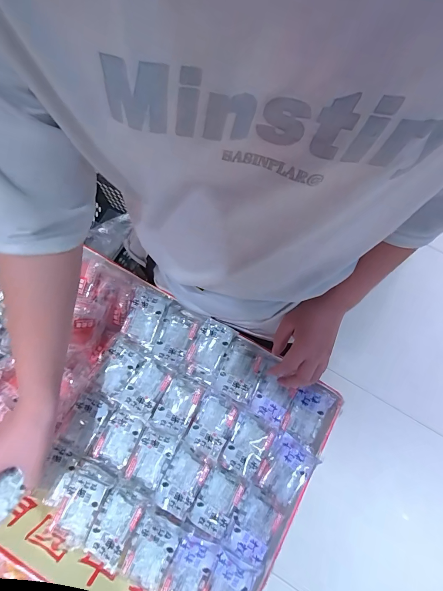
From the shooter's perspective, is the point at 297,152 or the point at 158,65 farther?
the point at 297,152

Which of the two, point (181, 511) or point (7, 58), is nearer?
point (7, 58)

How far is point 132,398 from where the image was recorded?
1.782ft

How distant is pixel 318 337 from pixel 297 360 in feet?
0.145

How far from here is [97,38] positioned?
0.180 meters

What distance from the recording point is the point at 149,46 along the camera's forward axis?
178 millimetres

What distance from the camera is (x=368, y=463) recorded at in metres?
1.699

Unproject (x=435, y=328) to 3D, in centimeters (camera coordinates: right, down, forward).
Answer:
(127.6, 19.6, 186.1)

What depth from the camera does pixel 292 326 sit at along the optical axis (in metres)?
0.468

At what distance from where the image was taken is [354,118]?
19.2 cm

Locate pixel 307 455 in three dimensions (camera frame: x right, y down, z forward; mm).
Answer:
(146, 271, 529)

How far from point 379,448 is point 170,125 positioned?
1.981 m

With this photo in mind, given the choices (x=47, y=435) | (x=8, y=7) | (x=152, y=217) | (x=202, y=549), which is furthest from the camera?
(x=202, y=549)

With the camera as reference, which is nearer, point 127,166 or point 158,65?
point 158,65

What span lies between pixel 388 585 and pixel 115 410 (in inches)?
64.02

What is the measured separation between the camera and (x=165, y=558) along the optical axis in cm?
47.3

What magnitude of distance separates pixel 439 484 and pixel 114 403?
65.10 inches

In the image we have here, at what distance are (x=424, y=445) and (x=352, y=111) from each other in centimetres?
189.0

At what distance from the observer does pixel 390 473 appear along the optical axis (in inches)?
63.56

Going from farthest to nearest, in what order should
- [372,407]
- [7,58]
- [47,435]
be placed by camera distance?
[372,407], [47,435], [7,58]

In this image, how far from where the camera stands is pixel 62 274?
15.02 inches

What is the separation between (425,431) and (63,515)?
5.762ft

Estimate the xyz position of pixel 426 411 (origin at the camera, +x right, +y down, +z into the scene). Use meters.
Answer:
(1.097, 0.617, 1.670)
